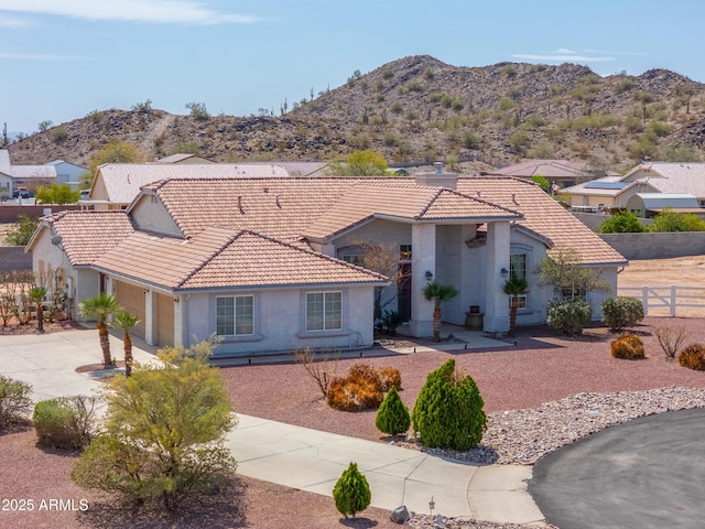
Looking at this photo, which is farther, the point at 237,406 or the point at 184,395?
the point at 237,406

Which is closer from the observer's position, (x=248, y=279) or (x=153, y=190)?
(x=248, y=279)

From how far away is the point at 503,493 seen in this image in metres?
16.2

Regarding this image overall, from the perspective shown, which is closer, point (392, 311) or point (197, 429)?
point (197, 429)

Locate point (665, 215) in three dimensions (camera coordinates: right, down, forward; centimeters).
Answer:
(1706, -267, 5662)

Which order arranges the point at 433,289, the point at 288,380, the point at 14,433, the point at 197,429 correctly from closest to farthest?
1. the point at 197,429
2. the point at 14,433
3. the point at 288,380
4. the point at 433,289

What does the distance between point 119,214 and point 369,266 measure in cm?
1090

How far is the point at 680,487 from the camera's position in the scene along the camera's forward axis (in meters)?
16.5

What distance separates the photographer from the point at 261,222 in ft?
111

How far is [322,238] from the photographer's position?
31.7 meters

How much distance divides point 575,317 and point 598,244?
4.61 m

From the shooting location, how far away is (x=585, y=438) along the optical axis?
19.5 meters

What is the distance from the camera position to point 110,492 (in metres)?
15.1

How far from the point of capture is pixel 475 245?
33.0 meters

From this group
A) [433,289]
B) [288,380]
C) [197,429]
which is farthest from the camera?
[433,289]

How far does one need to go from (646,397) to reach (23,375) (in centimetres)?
1453

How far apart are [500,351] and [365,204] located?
7324 mm

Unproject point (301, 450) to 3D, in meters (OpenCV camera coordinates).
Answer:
(-0.91, 3.28, 18.41)

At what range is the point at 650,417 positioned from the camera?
838 inches

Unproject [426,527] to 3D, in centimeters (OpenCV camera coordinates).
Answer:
(103, 365, 1445)

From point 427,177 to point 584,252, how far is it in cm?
579

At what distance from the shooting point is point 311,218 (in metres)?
34.3

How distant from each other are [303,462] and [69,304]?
18.7 metres
